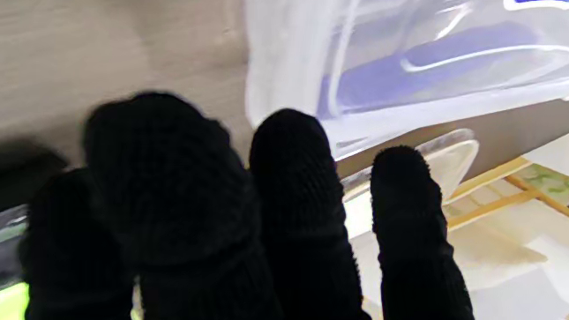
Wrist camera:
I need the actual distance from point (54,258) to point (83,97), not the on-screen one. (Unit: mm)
Close to 148 mm.
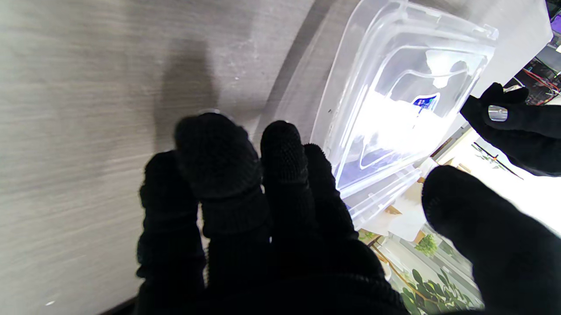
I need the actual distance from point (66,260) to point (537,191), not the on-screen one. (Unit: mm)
Close to 4478 mm.
